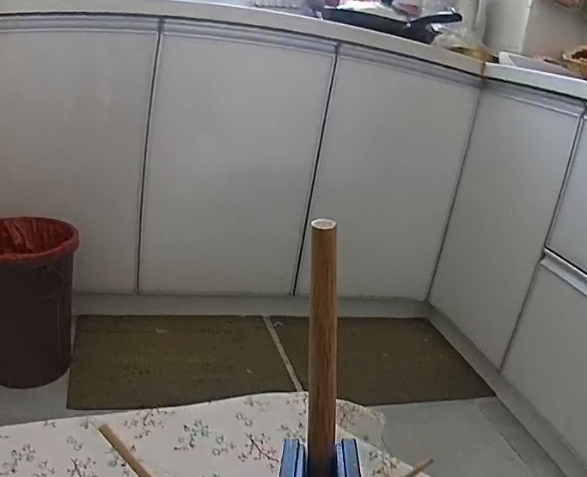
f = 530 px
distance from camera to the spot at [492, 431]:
1075 mm
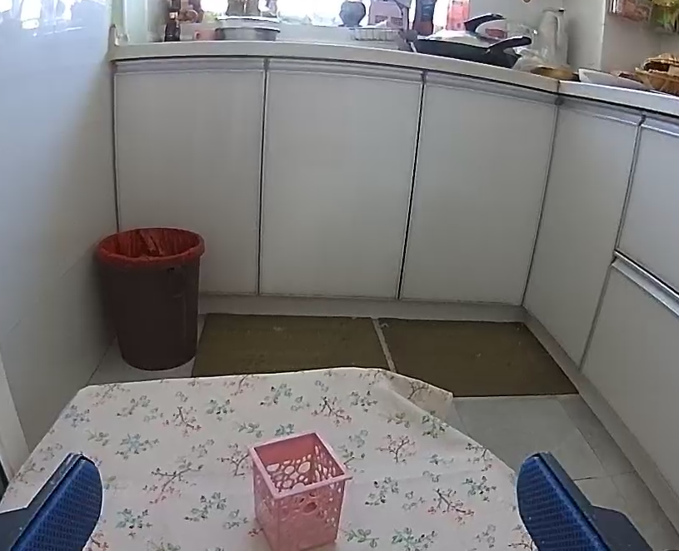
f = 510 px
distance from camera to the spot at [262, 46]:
1180 mm
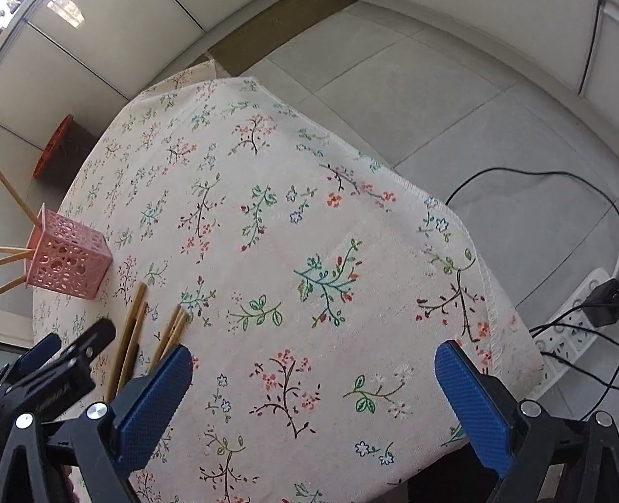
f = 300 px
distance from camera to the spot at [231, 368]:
196 mm
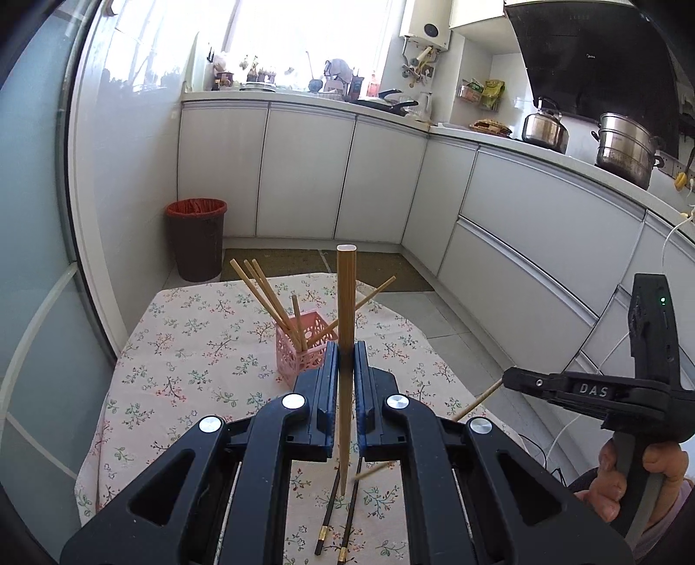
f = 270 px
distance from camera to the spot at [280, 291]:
589 mm
